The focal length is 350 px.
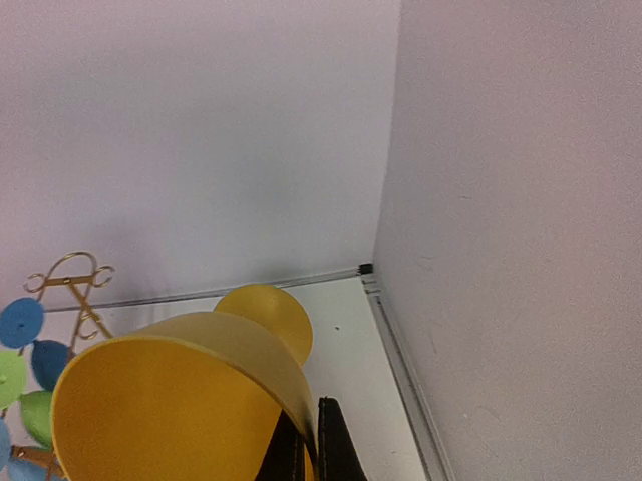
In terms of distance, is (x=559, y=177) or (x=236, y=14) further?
(x=236, y=14)

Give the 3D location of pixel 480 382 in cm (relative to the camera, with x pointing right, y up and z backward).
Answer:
(23.3, -19.7, -41.6)

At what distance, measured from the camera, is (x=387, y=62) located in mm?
519

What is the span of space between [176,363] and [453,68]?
436 mm

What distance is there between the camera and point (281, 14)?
1.432 ft

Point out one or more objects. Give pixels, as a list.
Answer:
- yellow wine glass [171,401]

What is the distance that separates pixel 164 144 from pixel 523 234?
0.550 m

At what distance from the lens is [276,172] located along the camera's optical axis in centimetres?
62.6

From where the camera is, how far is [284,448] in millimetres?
68

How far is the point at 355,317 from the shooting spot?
0.730m

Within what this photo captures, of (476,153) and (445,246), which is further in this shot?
(445,246)

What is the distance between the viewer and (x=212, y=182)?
61.2 centimetres

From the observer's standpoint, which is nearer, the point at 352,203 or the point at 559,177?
the point at 559,177

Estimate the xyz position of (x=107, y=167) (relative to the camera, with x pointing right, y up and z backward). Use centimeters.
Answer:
(-37.5, 13.3, -54.1)

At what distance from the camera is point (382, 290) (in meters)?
0.788

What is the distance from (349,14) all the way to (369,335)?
1.968 feet

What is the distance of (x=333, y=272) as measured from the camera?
830 mm

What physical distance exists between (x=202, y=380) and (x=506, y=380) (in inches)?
15.03
